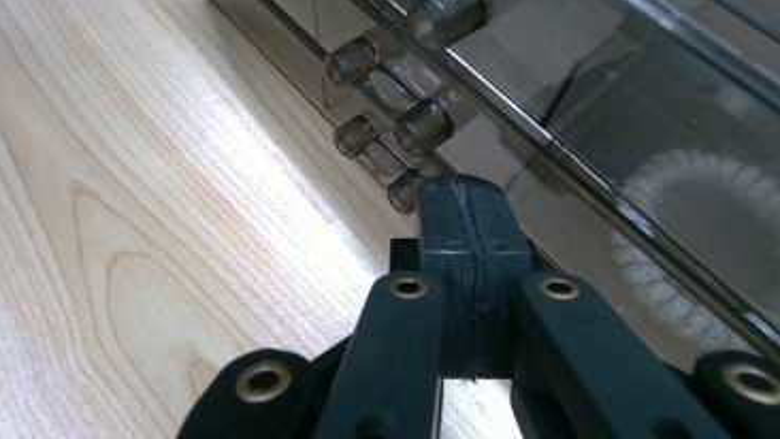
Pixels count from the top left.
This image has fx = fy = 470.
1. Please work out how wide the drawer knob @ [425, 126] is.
about 1.1 centimetres
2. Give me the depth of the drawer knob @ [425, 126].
about 9.1 centimetres
